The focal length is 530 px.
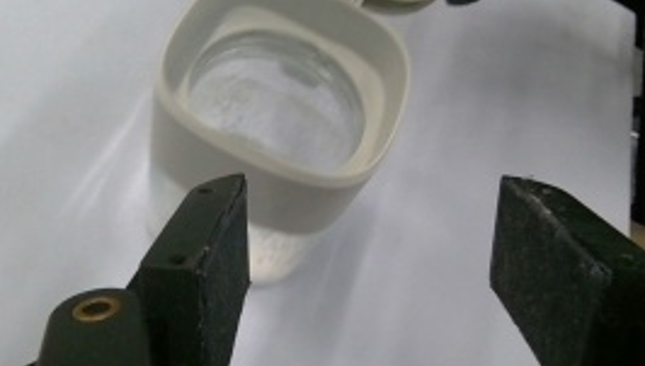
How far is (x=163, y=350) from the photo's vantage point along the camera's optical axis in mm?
75

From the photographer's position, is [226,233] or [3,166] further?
[3,166]

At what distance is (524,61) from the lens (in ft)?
1.18

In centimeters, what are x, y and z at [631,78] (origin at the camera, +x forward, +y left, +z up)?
(38.8, -22.7, 7.6)

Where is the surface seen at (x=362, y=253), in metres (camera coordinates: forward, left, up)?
(0.257, -0.020, -0.035)

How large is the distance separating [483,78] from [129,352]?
1.035 ft

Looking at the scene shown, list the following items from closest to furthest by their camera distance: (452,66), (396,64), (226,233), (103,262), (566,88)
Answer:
(226,233) < (396,64) < (103,262) < (452,66) < (566,88)

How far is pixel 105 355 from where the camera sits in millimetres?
62

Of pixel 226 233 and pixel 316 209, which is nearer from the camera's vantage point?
pixel 226 233

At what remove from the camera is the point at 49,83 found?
0.815 feet

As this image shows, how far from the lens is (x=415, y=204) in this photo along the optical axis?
0.28m

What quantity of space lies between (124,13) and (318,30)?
13.9cm

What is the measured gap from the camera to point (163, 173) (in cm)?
17.0

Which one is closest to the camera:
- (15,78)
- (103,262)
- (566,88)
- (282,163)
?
(282,163)

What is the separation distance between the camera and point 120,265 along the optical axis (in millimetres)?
219

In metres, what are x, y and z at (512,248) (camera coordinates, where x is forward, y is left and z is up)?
(0.099, -0.036, -0.012)

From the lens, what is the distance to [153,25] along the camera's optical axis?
282 millimetres

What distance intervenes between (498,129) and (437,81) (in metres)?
0.05

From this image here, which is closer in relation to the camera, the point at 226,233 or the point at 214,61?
the point at 226,233

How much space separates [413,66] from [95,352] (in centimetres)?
29.0

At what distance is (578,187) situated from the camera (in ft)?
1.06

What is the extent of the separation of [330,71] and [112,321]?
0.14 metres

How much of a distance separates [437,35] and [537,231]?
0.908 ft
